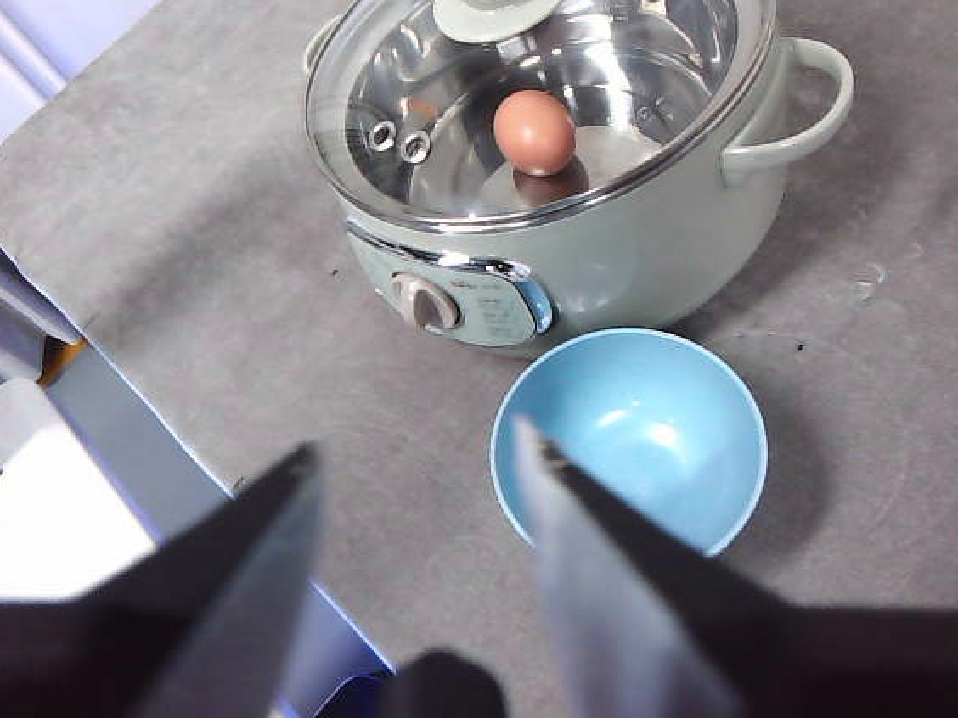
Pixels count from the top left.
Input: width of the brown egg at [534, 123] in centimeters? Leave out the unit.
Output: 5.1
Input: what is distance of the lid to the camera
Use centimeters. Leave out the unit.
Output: 43.4
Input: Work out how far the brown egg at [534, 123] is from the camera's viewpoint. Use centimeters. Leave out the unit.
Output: 42.4
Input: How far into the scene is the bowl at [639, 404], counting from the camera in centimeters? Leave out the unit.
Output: 38.7
